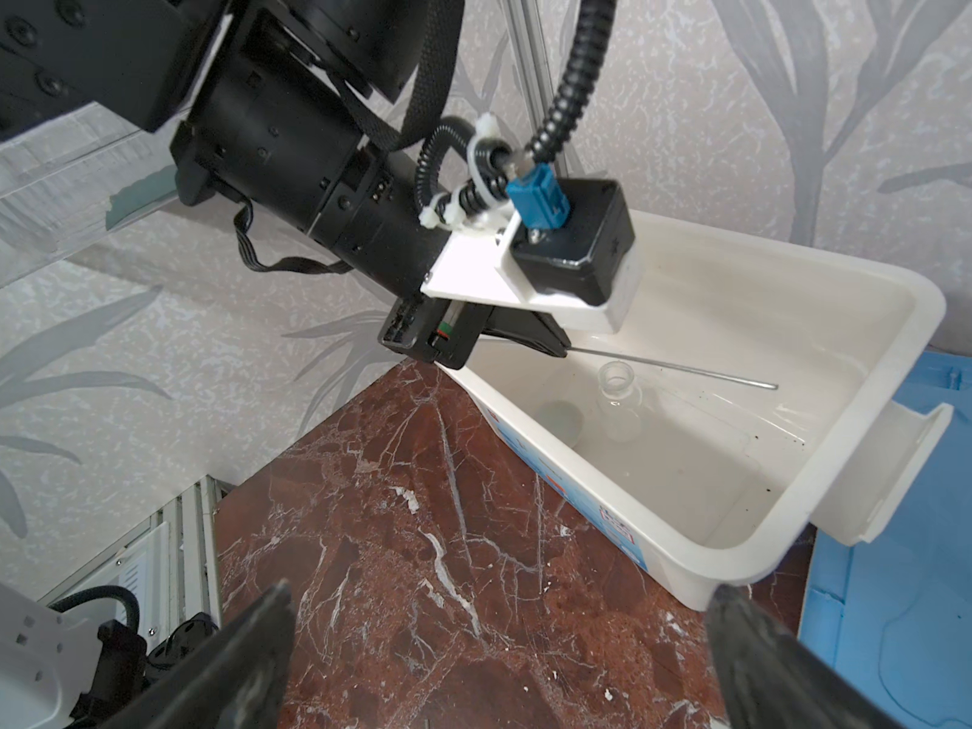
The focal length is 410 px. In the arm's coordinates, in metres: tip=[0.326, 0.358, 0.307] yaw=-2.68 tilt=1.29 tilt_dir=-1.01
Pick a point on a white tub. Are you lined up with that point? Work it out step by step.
White tub: pixel (702, 497)
Where the gripper would land if it went straight down: below the picture
Offset right in the picture ≈ 0.110 m
Offset up in the picture ≈ 0.160 m
Picture right, in the arm's axes = (cos(yaw), sin(yaw)) = (cos(-2.68), sin(-2.68)) = (-0.895, -0.445)
Picture up, in the arm's axes = (-sin(yaw), cos(yaw)) = (0.445, -0.895)
Move = offset right · picture right + offset up · picture up = 0.110 · (-0.895, -0.445) + 0.160 · (0.445, -0.895) = (-0.027, -0.192) m
New position = tip + move = (0.326, 0.358) + (-0.027, -0.192) = (0.299, 0.166) m
Distance to move = √((-0.027)² + (-0.192)²) = 0.194 m
Lined up (within 0.02 m)? 0.194 ≥ 0.02, so no
